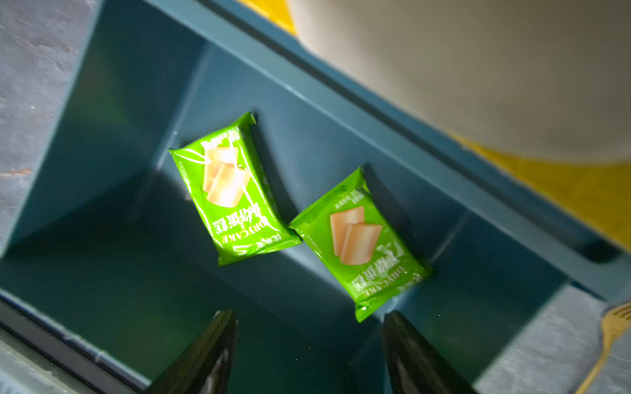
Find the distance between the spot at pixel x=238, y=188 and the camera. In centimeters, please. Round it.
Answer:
17 cm
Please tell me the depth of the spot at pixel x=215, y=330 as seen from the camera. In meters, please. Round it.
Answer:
0.08 m
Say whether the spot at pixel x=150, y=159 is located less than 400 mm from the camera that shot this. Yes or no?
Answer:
yes
